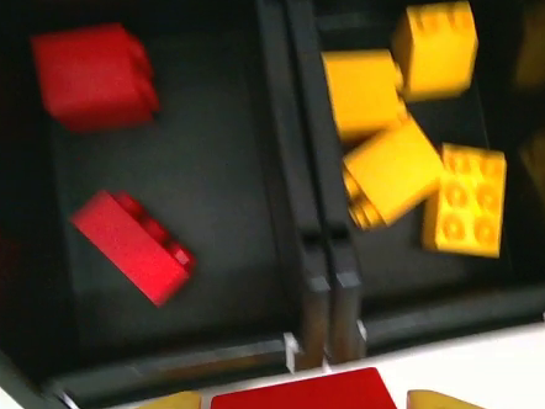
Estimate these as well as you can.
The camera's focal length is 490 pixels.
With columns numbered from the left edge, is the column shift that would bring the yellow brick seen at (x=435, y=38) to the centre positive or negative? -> negative
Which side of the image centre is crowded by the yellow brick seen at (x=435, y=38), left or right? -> right
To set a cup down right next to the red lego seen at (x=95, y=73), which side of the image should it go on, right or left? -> left
